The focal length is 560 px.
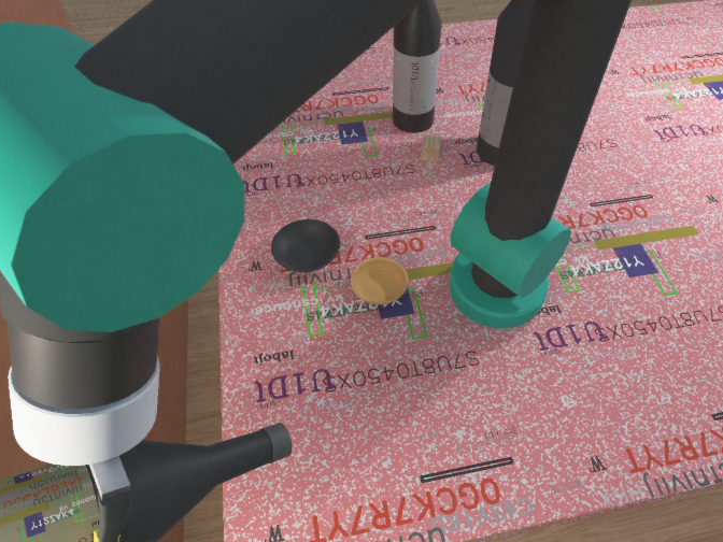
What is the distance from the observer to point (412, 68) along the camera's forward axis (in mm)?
902

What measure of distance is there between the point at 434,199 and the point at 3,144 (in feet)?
2.376

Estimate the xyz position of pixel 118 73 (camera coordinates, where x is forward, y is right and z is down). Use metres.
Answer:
(0.246, -0.102, -0.084)

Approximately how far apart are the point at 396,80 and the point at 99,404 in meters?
0.765

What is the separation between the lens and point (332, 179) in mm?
936

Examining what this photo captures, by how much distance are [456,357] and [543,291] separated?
0.149 meters

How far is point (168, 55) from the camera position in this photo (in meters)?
0.248

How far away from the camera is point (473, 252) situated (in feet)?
2.252

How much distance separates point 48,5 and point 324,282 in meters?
0.737

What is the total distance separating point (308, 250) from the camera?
0.839 metres

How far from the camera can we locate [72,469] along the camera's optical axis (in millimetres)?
389

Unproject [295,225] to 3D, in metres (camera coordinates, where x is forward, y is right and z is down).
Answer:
(0.847, -0.097, -0.068)

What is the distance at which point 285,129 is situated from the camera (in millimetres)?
1018

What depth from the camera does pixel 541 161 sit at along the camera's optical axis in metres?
0.555

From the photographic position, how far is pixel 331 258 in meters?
0.801

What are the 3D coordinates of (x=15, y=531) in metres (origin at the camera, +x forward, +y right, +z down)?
(0.353, -0.206, 0.156)
